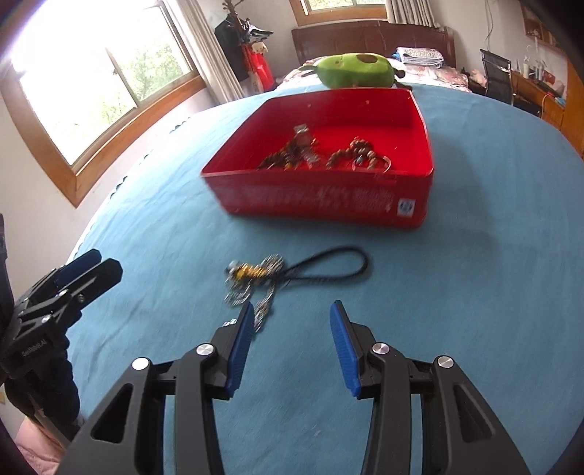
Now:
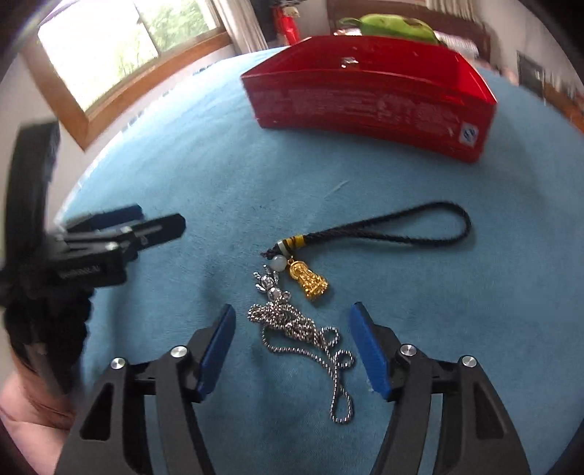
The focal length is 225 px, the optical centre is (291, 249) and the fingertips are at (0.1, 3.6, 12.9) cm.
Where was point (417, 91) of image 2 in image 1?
[350, 180]
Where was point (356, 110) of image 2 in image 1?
[300, 200]
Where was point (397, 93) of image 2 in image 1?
[333, 184]
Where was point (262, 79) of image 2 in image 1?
[217, 178]
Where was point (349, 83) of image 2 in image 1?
[290, 180]
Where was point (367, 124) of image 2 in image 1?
[313, 210]
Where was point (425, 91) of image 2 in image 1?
[358, 179]
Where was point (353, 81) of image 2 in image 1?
[293, 179]
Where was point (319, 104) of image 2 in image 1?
[269, 198]
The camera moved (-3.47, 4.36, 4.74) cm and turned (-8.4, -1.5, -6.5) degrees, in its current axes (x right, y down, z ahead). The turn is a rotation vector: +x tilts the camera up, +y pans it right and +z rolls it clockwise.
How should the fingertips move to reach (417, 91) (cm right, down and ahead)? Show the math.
In image 1: (350, 180)
Lens distortion: too large to triangulate
Estimated depth ≈ 12.0 cm
Right of the camera ≈ 9.6 cm
Down from the camera ≈ -12.1 cm
Offset = (right, down, depth) - fingertips = (9.6, -12.1, 12.0) - (0.1, 3.6, 12.9) = (9.5, -15.7, -0.9) cm
Would closing now pinch that exact spot? no
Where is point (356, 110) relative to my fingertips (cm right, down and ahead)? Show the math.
In image 1: (300, 200)
Lens distortion: too large to triangulate
Estimated depth ≈ 16.4 cm
Right of the camera ≈ 5.6 cm
Down from the camera ≈ -12.2 cm
Offset = (right, down, depth) - fingertips = (5.6, -12.2, 16.4) - (0.1, 3.6, 12.9) = (5.5, -15.8, 3.5) cm
Would closing now pinch that exact spot? no
